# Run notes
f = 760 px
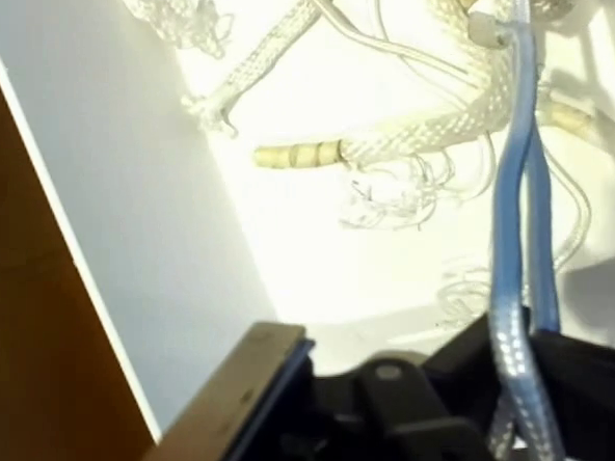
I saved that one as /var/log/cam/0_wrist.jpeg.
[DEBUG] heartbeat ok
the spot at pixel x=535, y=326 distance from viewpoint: 145 millimeters
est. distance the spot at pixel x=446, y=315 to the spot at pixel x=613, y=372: 390 millimeters
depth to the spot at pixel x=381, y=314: 528 millimeters
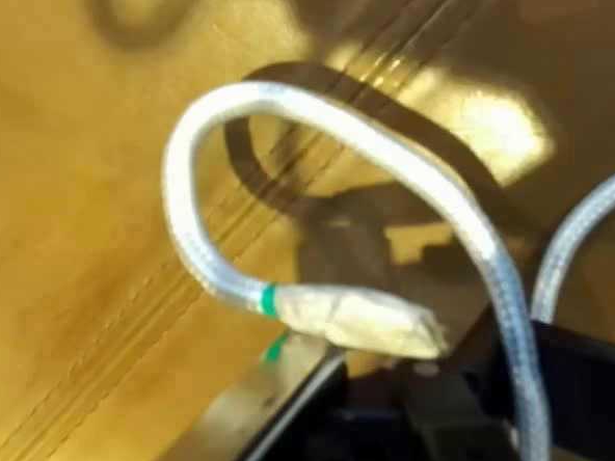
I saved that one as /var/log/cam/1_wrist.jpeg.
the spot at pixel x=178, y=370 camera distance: 198 millimeters
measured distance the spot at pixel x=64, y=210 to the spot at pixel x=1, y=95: 31 millimeters
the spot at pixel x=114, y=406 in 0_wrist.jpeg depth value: 523 millimeters
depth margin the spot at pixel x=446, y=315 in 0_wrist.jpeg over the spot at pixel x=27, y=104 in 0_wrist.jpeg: 101 millimeters
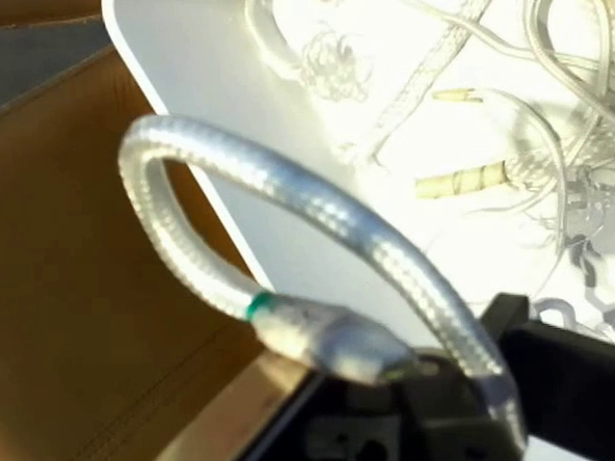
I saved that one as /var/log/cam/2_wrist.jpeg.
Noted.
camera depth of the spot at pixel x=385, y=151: 510 millimeters
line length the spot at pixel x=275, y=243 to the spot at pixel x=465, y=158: 149 millimeters
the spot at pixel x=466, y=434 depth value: 101 millimeters
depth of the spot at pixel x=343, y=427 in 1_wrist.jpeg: 113 millimeters
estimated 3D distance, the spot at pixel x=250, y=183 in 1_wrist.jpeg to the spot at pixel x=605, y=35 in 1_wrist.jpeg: 85 millimeters
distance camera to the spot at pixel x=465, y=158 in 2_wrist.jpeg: 493 millimeters
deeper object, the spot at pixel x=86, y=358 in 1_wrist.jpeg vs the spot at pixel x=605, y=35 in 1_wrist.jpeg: The spot at pixel x=86, y=358 in 1_wrist.jpeg
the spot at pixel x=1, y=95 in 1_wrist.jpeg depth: 190 millimeters
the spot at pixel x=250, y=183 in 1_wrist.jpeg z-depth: 182 millimeters
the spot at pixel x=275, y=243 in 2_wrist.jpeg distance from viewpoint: 427 millimeters
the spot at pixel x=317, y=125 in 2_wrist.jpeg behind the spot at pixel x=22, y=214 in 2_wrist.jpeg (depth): 95 millimeters
